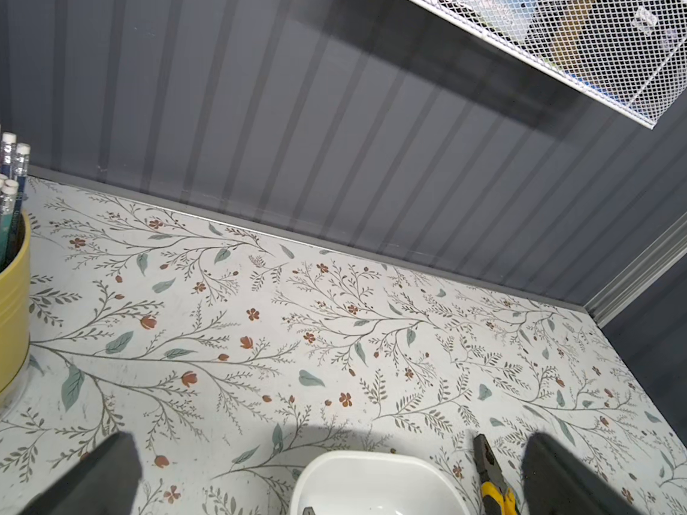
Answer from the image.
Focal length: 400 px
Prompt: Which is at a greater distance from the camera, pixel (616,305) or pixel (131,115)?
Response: Pixel (616,305)

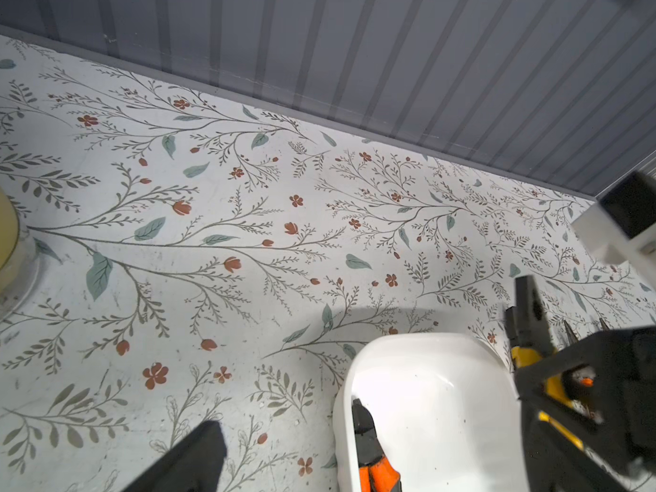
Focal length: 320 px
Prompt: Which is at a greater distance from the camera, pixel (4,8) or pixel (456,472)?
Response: Pixel (4,8)

